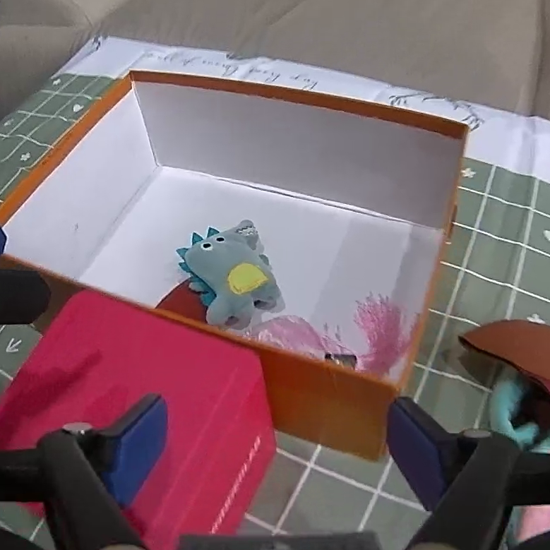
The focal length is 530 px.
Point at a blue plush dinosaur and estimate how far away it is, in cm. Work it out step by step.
Pixel: (234, 278)
Edges: (193, 289), (267, 261)
Size in the image = sqrt((267 - 193)**2 + (289 - 261)**2) = 79 px
True size ~ 5.7 cm
Depth = focal length * true size / size in the image = 530 * 5.7 / 79 = 38.2 cm
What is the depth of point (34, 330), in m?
0.394
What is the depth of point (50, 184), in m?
0.368
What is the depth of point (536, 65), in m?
0.615
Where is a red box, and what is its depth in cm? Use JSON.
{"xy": [104, 354], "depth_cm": 24.9}
